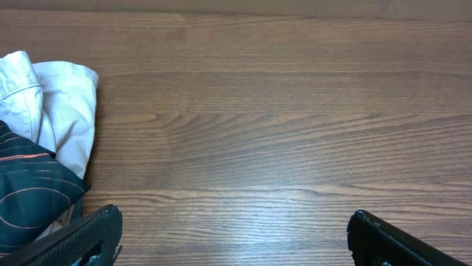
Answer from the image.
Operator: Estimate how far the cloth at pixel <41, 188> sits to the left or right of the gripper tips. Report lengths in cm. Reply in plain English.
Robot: 17.8 centimeters to the left to line up with the cloth at pixel <41, 188>.
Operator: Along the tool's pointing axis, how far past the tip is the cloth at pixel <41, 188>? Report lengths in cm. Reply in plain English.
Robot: Roughly 10.2 centimeters.
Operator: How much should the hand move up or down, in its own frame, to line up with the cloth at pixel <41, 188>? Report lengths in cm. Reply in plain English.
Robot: In the tool frame, the vertical correction needed to align with the cloth at pixel <41, 188> is 6.8 centimeters down.
